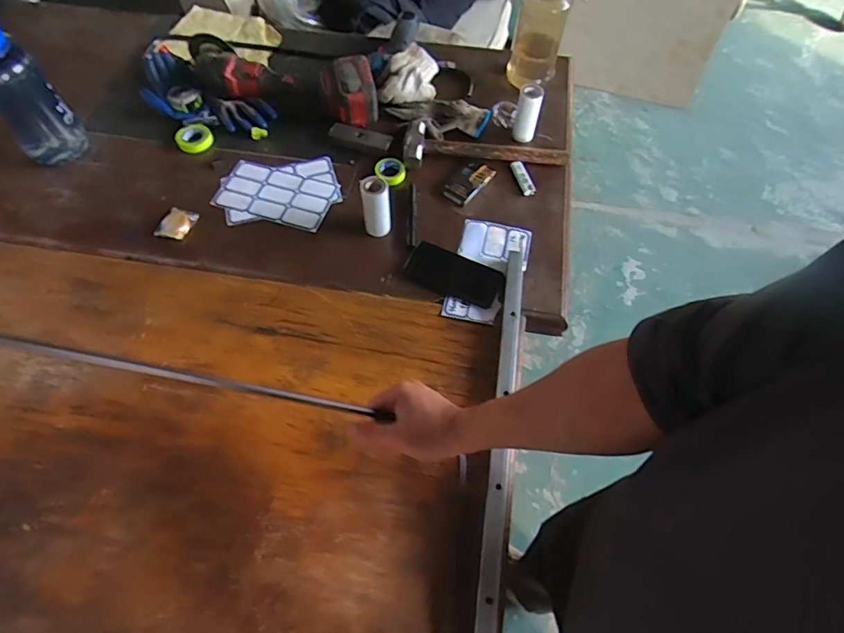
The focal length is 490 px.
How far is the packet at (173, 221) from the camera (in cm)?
86.7
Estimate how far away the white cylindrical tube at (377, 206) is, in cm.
83.5
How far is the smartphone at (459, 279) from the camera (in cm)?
81.9
